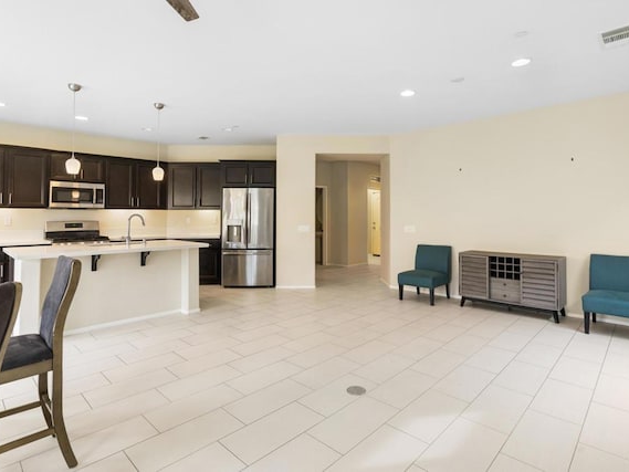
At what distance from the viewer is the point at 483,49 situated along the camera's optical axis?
3067mm

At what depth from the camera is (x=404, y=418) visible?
7.29 ft

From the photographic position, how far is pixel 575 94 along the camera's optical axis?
411 cm

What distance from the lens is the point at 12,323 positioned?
141cm

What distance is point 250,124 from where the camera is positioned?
5584mm

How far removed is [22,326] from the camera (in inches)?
135

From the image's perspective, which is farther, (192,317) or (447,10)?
(192,317)

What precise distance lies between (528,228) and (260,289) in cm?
428

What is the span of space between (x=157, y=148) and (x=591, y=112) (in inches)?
278

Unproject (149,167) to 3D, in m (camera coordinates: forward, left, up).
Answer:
(6.78, 3.09, 1.29)

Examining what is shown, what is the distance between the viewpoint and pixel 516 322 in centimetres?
426

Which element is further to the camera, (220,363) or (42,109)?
(42,109)

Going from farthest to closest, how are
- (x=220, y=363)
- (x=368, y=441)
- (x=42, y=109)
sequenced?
1. (x=42, y=109)
2. (x=220, y=363)
3. (x=368, y=441)

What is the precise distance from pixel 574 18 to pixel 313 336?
352cm

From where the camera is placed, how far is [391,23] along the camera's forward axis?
2707mm

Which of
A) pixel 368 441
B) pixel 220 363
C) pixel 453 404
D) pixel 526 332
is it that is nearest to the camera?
pixel 368 441

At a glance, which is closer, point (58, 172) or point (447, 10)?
point (447, 10)

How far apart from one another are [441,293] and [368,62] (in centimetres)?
379

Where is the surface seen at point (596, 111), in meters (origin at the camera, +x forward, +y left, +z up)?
(4.21, -3.40, 1.51)

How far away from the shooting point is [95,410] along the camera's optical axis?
2.35m

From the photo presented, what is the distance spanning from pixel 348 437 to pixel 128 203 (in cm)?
596

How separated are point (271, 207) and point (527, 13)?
456cm

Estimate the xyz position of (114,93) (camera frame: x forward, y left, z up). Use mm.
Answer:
(4273, 2363, 1687)
